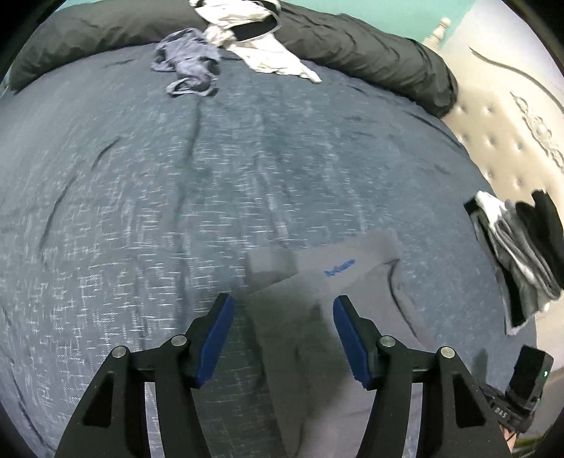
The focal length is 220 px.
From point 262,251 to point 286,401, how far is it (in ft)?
0.408

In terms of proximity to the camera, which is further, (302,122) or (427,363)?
(302,122)

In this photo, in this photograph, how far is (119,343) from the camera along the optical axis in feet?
0.365

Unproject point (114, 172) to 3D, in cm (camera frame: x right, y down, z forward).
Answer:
(-17.0, -7.0, 16.4)

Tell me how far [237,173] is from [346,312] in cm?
17.6

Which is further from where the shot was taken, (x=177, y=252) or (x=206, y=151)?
(x=206, y=151)

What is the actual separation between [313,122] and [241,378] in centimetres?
35.2

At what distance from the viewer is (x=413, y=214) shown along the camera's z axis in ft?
0.971

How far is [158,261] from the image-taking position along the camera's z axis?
149 millimetres

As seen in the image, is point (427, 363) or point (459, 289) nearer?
point (427, 363)

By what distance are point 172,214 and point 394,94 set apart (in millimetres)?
837

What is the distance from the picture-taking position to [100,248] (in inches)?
5.22

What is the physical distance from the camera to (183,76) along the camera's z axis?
24.6 centimetres

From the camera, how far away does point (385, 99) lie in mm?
533

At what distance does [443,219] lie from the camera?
33.0cm

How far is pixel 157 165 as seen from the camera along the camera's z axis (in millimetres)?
186

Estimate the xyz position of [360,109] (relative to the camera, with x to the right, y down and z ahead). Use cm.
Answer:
(18.1, -30.9, 41.8)

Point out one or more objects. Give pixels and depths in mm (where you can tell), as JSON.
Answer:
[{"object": "grey garment", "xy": [352, 267], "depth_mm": 209}, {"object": "crumpled blue-grey garment", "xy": [186, 60]}, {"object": "dark rolled duvet", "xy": [369, 53]}, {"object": "tufted headboard", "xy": [511, 116]}, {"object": "blue bed cover", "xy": [176, 175], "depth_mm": 188}]
